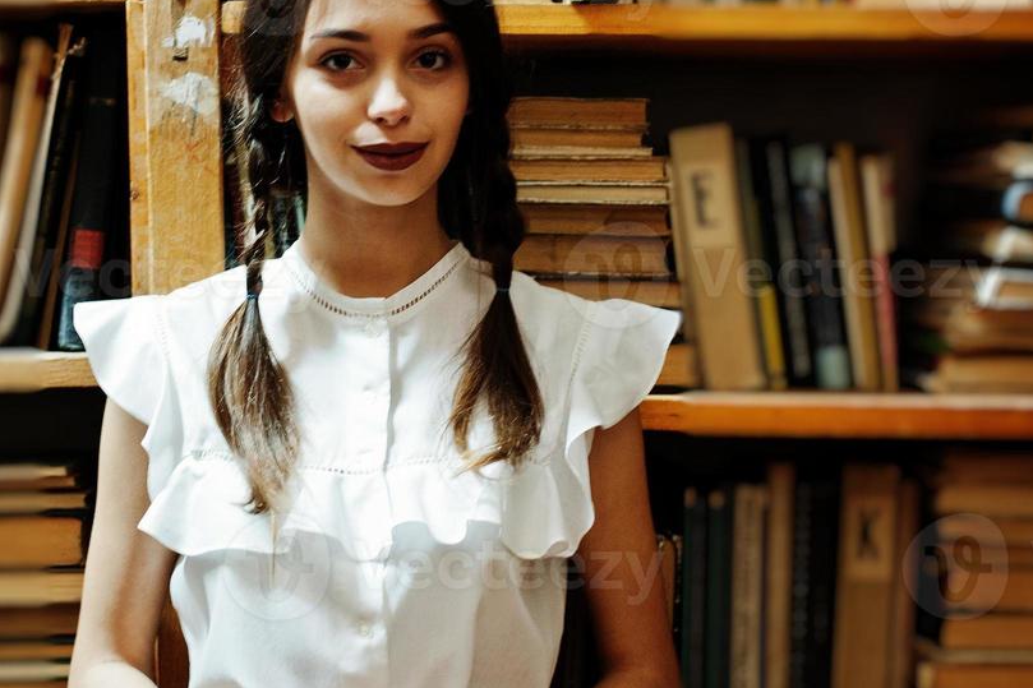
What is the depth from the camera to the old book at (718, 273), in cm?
131.5
